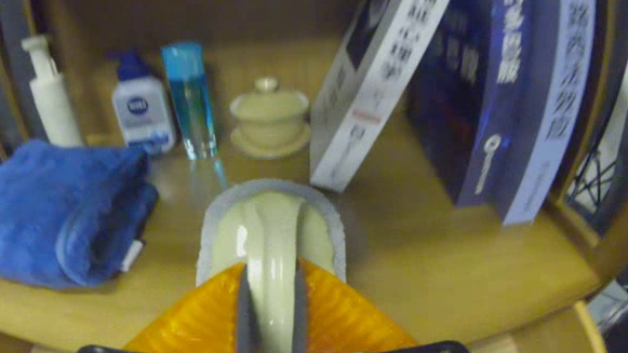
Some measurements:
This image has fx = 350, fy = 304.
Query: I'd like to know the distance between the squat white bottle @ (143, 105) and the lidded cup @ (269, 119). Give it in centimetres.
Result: 14.6 cm.
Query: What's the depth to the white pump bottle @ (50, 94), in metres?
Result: 0.295 m.
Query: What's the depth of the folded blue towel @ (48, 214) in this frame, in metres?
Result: 0.198 m.
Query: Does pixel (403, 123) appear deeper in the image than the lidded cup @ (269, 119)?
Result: Yes.
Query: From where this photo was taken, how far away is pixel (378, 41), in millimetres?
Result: 245 mm.
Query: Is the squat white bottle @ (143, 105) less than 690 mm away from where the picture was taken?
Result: Yes.
